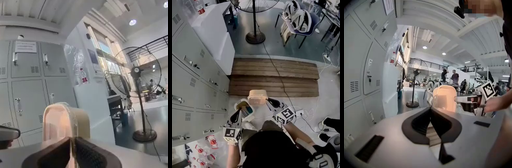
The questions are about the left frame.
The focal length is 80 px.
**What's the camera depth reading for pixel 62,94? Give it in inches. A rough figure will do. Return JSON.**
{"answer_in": 30}

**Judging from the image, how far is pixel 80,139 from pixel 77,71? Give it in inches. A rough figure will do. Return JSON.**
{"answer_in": 39}

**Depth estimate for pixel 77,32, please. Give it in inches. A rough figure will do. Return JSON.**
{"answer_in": 88}

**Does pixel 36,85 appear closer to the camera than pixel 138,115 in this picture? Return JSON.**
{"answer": true}

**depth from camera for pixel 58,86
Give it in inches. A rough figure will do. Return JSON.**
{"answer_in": 30}

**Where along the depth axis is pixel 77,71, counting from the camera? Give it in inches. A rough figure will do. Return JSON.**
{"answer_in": 41}

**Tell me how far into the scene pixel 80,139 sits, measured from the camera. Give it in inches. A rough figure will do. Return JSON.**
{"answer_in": 3}

